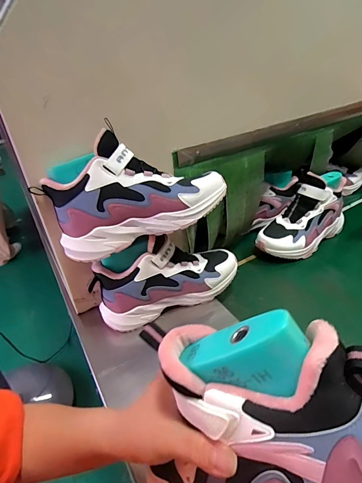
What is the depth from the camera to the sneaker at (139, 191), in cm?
45.0
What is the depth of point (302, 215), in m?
0.654
